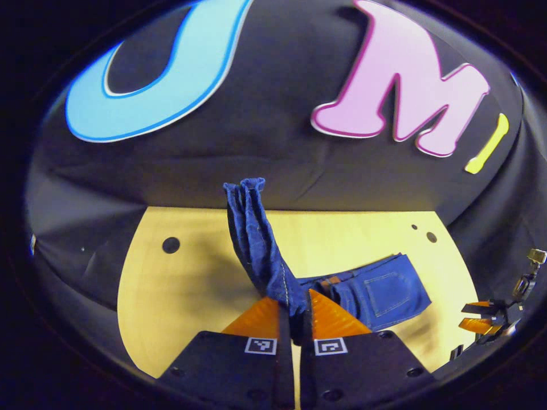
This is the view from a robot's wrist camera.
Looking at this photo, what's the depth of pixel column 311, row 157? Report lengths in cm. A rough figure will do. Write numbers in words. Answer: twenty-nine centimetres
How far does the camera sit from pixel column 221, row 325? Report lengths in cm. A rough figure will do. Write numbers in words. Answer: thirty centimetres
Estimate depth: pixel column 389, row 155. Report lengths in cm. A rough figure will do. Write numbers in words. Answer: twenty-eight centimetres
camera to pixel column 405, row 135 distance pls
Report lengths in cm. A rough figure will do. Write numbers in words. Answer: twenty-two centimetres
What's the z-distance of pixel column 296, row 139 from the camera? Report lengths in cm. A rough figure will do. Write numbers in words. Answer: twenty-five centimetres
